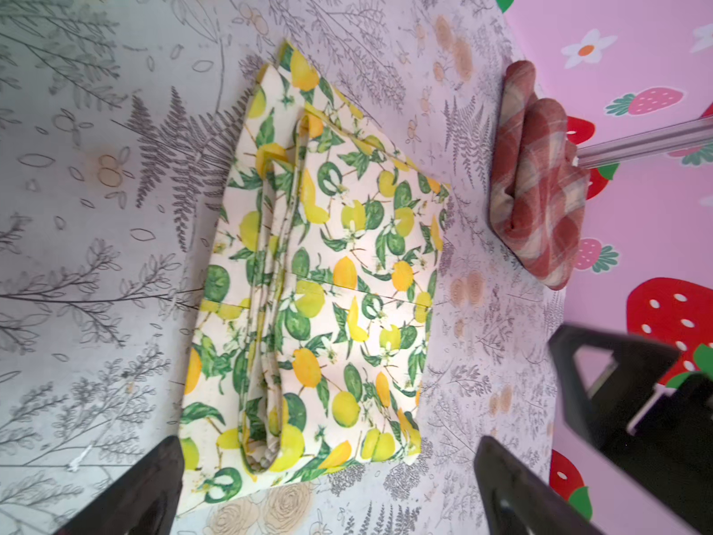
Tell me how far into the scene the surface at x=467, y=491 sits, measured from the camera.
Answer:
About 36.8 cm.
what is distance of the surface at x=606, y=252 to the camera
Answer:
About 66.4 cm.
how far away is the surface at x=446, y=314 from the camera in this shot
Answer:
About 33.2 cm.
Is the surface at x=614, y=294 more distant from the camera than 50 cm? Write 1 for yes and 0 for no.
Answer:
1
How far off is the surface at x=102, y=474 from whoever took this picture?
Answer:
About 12.7 cm.
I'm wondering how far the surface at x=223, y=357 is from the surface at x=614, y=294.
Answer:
About 75.3 cm.
